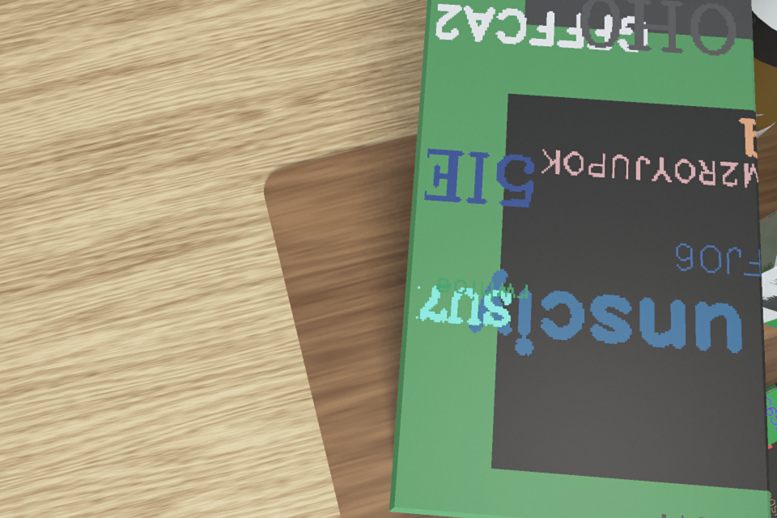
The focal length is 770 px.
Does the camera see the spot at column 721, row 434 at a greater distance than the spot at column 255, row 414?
no
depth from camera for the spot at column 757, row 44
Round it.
The spot at column 757, row 44 sits about 0.27 m away.
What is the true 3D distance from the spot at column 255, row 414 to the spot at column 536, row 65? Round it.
The distance is about 0.25 m.
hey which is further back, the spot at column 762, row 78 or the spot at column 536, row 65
The more distant is the spot at column 762, row 78.
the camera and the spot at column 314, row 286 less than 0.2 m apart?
no
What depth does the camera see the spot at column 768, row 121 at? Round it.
The depth is 0.32 m.
